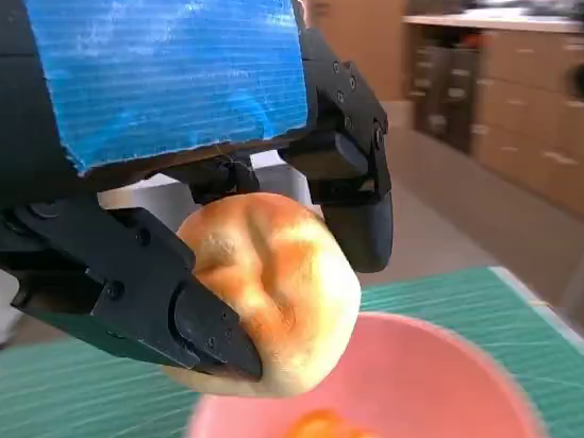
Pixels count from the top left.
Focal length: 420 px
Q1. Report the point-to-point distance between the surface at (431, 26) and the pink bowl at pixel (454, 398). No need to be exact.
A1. They're about 3.1 metres apart.

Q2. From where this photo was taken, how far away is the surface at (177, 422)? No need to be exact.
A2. About 0.4 metres.

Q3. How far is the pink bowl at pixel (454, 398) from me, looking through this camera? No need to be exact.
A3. Close to 0.3 metres.

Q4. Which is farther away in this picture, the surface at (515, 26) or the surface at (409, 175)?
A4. The surface at (409, 175) is deeper.

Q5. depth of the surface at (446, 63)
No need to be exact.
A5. Depth: 2.7 metres.

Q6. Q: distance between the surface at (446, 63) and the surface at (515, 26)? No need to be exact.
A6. It's about 0.6 metres.

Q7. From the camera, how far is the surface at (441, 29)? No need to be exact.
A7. Maybe 2.8 metres.

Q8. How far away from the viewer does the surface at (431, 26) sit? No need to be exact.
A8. That's 2.9 metres.

